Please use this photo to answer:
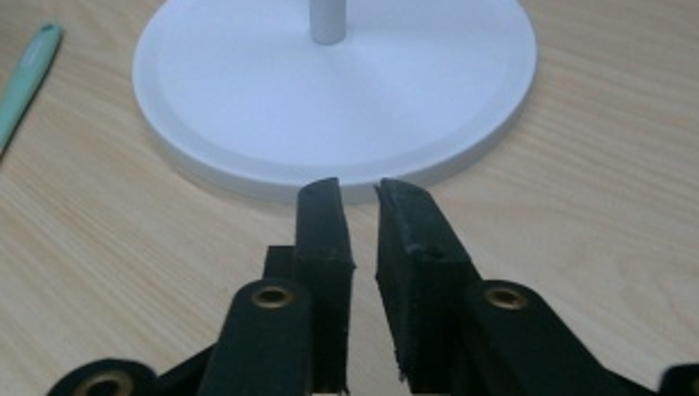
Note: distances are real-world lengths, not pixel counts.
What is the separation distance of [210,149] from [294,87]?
0.175 ft

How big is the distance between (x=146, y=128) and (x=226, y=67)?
0.05m

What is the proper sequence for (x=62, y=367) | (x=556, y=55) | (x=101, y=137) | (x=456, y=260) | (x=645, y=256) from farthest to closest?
(x=556, y=55) → (x=101, y=137) → (x=645, y=256) → (x=62, y=367) → (x=456, y=260)

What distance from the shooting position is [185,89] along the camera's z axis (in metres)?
0.24

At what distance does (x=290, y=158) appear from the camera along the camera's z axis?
0.21 metres

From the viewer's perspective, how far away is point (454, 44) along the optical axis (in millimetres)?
255

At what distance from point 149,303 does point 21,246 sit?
0.218 ft

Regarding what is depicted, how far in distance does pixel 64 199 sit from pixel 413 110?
0.530 feet

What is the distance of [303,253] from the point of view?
0.08m

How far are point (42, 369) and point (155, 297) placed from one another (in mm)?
45

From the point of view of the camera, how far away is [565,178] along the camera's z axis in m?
0.21

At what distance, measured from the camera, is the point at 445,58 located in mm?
248

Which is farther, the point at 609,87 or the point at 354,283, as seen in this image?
the point at 609,87

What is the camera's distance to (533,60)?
24.3 cm

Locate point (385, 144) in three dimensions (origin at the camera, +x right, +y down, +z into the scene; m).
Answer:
(0.015, -0.023, 0.214)

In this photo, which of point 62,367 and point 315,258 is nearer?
point 315,258

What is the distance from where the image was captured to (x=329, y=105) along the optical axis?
0.23 meters

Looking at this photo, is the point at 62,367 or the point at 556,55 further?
the point at 556,55

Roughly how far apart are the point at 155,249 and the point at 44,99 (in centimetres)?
12.6

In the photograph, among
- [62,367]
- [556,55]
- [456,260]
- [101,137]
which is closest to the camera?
[456,260]

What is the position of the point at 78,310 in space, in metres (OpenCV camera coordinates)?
(-0.102, 0.043, 0.181)

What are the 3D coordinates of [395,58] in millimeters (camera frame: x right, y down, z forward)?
(23, -70, 250)

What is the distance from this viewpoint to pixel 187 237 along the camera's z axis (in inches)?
7.86
